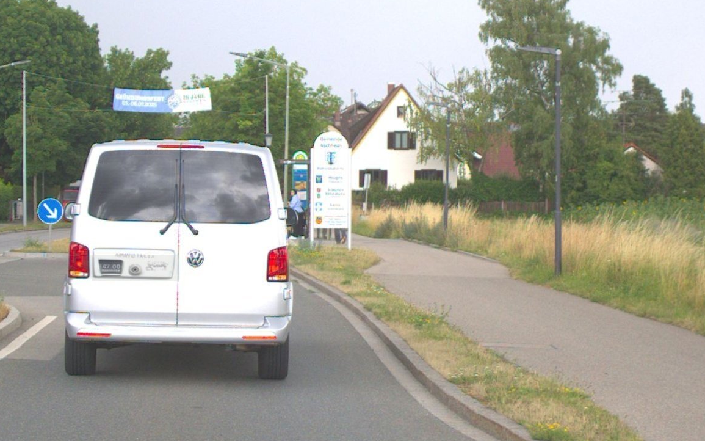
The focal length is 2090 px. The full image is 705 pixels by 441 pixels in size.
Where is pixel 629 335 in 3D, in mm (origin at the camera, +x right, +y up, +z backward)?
(3094, -1274, -23608)

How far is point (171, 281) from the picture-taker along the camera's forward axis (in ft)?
53.4

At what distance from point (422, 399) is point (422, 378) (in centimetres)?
186

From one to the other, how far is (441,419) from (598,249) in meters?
23.6

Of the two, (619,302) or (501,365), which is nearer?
(501,365)

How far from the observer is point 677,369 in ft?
62.4

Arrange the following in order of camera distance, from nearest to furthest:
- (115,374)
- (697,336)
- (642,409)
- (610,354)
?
(642,409), (115,374), (610,354), (697,336)

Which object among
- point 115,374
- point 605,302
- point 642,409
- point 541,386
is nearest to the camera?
point 642,409

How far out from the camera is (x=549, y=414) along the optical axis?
46.4ft

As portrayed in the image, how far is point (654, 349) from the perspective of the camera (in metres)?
21.6

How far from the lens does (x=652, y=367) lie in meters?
18.9

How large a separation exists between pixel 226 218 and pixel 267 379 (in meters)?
1.72

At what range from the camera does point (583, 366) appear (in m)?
18.7

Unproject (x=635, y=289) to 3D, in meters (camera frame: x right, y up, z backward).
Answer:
(4.29, -1.04, -32.06)

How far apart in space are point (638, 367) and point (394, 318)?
5.85m

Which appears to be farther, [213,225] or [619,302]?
[619,302]

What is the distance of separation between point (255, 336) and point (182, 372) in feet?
5.43

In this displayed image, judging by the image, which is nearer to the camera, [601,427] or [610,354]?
[601,427]

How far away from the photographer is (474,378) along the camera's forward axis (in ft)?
53.9

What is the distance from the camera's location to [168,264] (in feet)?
53.6

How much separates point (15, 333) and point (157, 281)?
496cm

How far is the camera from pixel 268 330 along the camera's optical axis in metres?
16.3

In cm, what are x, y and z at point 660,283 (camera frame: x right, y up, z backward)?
(463, -93, -3170)
